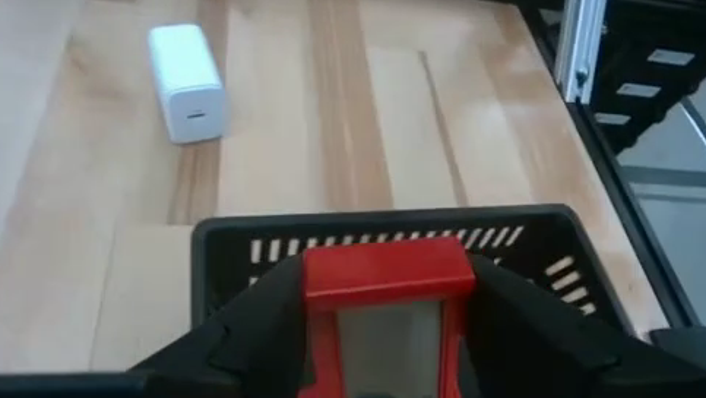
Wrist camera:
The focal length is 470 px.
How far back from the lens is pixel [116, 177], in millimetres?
It's about 237 mm away.

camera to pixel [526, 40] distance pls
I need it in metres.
Its depth is about 0.406 m.

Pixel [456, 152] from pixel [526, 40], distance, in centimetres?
~17.0 cm

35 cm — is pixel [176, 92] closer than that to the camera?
yep

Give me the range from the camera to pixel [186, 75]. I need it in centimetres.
Estimated at 23.4 cm.

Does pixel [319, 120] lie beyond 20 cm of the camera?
yep

